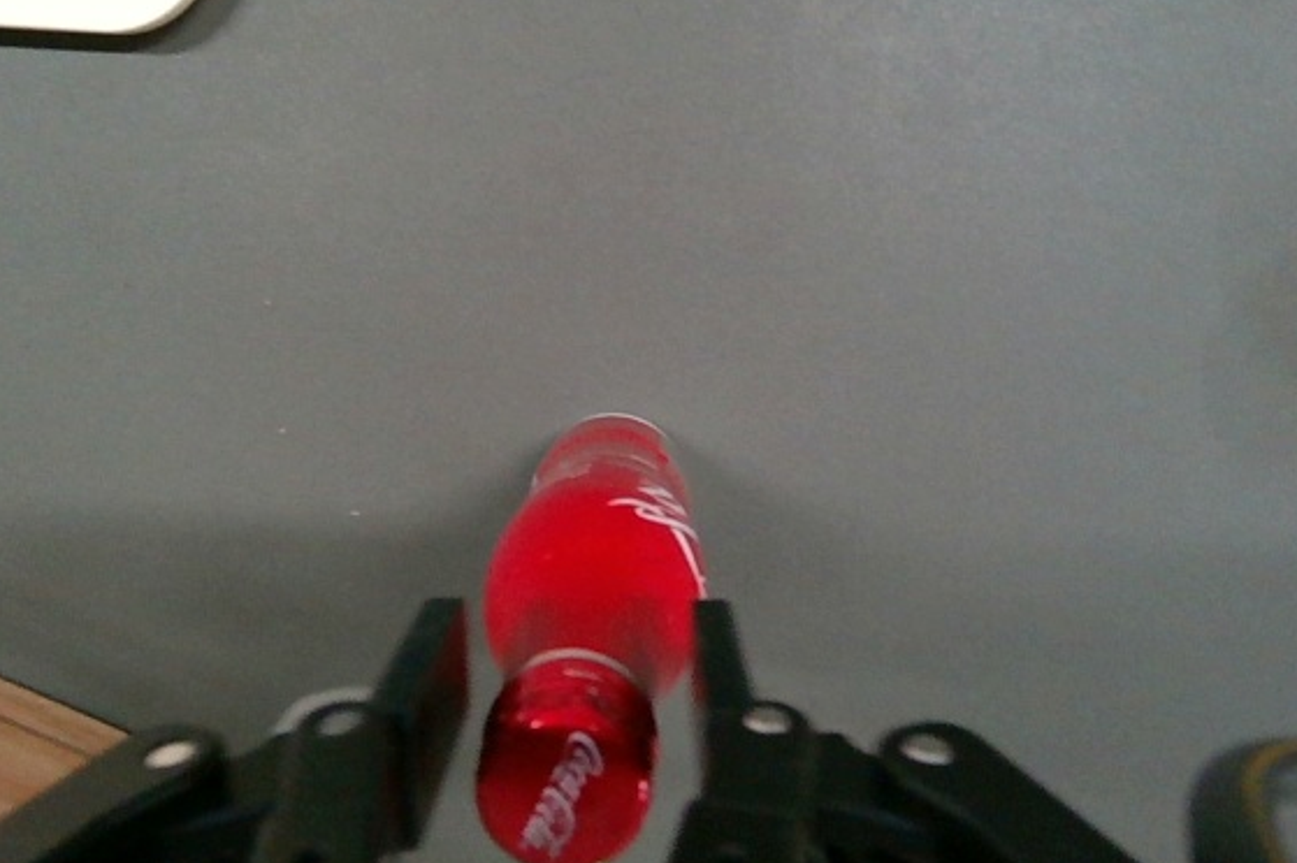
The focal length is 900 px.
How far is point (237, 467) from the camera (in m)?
0.314
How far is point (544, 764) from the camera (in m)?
0.130
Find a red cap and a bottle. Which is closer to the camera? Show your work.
Red cap: pixel (571, 727), depth ≈ 13.2 cm
Bottle: pixel (597, 564), depth ≈ 18.3 cm
Depths: 13.2 < 18.3
Closer to the camera: red cap
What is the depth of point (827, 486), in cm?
31.5
